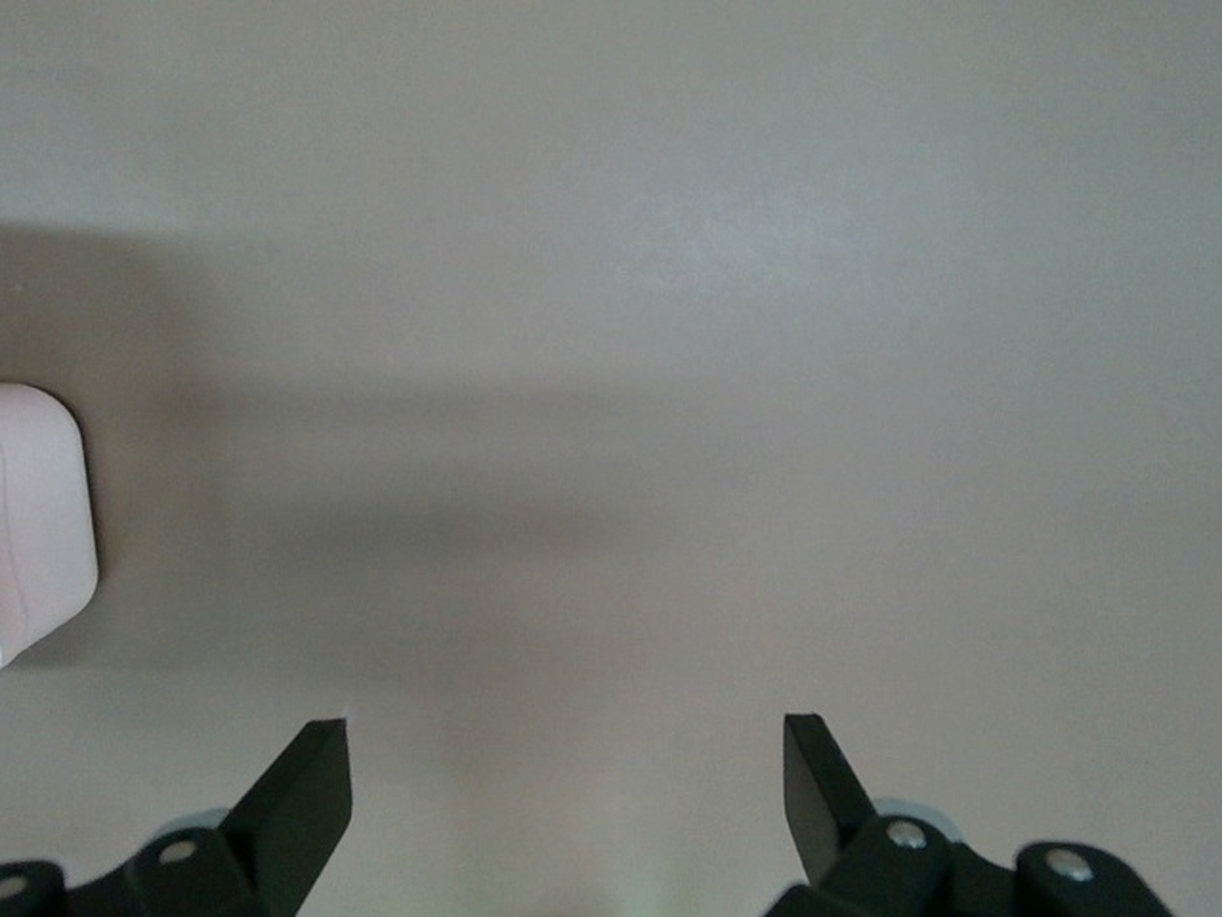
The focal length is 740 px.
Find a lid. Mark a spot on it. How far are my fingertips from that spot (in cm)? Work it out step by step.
Where the fingertips would meet: pixel (566, 730), depth ≈ 16.4 cm
Lid: pixel (39, 516), depth ≈ 52.3 cm
Forward = object depth − fingertip depth = 52.3 − 16.4 = 35.9 cm
Right of the fingertips ≈ -40.1 cm
Down from the fingertips ≈ -2.0 cm
Straight-line distance = √(forward² + right² + down²) = √(35.9² + (-40.1)² + (-2.0)²) = 53.9 cm
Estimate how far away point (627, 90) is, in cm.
52.1
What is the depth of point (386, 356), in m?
0.566
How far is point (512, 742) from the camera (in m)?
0.631
